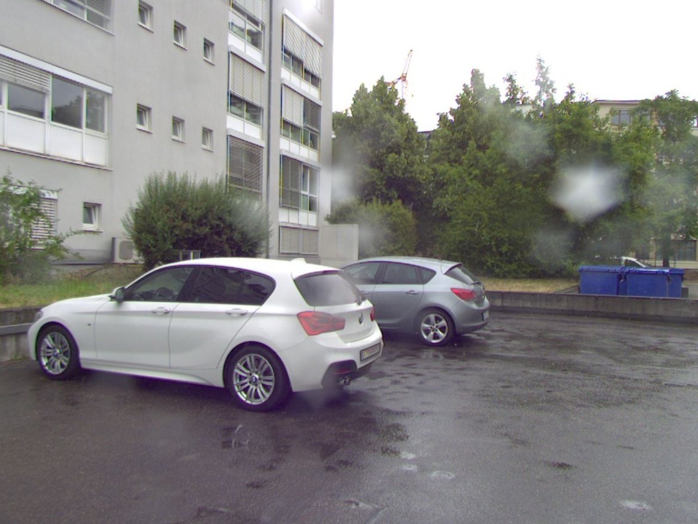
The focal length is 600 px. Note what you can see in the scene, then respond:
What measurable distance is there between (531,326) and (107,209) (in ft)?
38.6

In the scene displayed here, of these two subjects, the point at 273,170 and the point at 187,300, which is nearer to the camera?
the point at 187,300

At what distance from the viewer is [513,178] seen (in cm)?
2495

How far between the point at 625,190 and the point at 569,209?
2.42 m

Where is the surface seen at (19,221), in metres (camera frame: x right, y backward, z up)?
(-6.70, -12.03, 0.78)

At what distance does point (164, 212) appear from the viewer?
1317 centimetres

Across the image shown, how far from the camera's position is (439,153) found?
41880 mm

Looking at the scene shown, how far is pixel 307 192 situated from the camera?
2958 cm

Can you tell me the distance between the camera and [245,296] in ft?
19.4

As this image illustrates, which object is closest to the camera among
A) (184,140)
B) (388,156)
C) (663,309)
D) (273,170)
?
(663,309)

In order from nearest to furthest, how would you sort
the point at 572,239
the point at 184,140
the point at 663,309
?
the point at 663,309 < the point at 184,140 < the point at 572,239

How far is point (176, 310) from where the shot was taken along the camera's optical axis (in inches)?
242

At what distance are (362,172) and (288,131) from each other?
1215 cm

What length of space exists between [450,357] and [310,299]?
470 cm

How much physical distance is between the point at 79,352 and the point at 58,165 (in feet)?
33.4

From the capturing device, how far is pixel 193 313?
20.0ft

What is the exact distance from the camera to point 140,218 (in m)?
13.2

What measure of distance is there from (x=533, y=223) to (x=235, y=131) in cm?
1196

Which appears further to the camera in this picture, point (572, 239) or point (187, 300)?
point (572, 239)

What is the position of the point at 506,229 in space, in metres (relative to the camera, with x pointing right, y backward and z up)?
(6.00, -22.92, 1.21)

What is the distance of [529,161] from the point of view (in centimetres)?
2338

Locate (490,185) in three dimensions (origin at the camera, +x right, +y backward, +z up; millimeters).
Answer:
(5705, -24284, 2983)

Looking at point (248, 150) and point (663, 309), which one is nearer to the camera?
point (663, 309)
